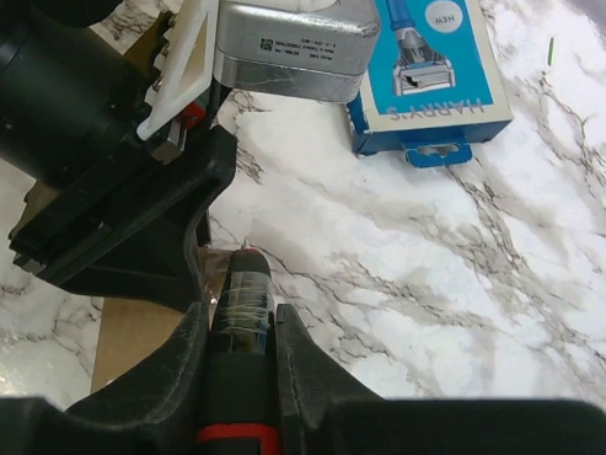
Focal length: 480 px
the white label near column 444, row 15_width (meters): 0.029
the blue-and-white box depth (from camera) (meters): 0.354
